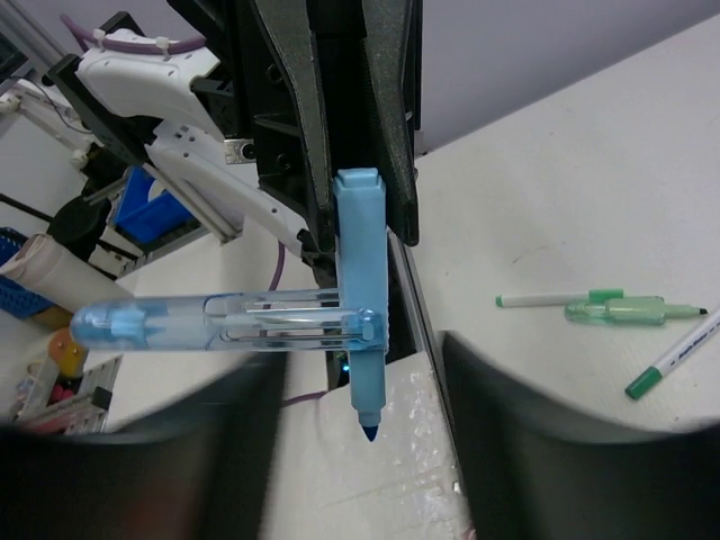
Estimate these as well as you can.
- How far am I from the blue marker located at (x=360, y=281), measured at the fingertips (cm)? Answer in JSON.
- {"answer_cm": 4.0}
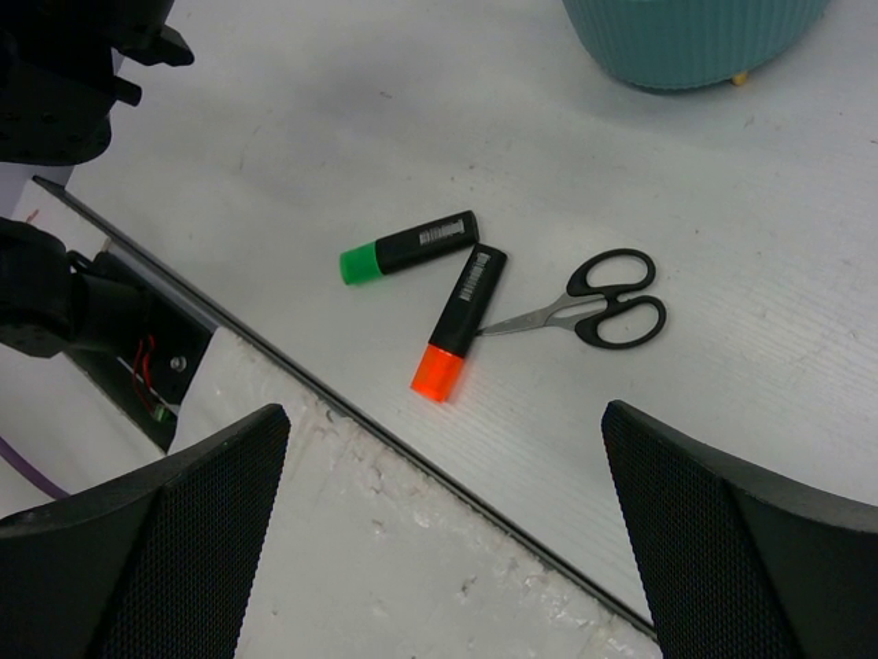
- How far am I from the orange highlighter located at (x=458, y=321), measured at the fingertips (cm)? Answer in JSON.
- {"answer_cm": 19.6}
